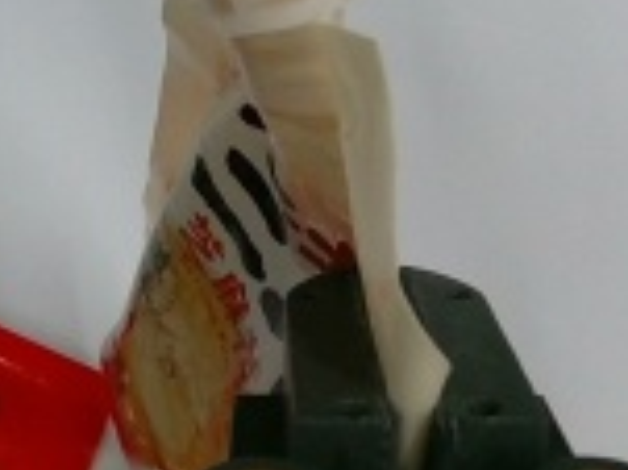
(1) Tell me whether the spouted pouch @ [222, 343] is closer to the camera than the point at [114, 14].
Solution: Yes.
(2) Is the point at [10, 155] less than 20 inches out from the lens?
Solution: Yes.
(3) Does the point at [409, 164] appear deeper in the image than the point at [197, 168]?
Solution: Yes.
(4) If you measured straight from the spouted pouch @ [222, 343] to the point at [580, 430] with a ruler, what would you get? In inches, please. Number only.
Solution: 8.1
